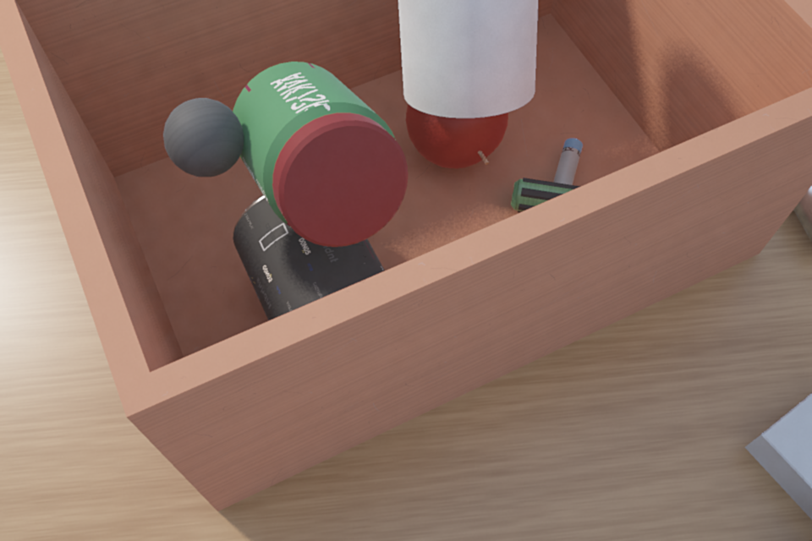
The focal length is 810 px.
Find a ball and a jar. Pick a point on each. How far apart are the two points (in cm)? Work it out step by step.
Ball: pixel (203, 137), depth ≈ 39.6 cm
Jar: pixel (320, 155), depth ≈ 37.4 cm
Offset in the image plane ≈ 6.0 cm
Depth offset = 39.6 − 37.4 = 2.2 cm
Straight-line distance = √(offset in the image plane² + depth offset²) = √(6.0² + 2.2²) = 6.4 cm
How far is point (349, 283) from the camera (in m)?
0.445
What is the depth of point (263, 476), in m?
0.448
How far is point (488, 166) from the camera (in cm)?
57.1
